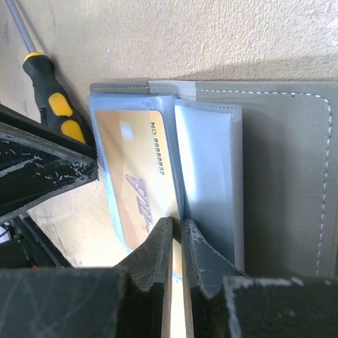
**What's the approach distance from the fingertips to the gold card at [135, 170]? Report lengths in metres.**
0.024

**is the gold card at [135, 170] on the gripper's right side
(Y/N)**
N

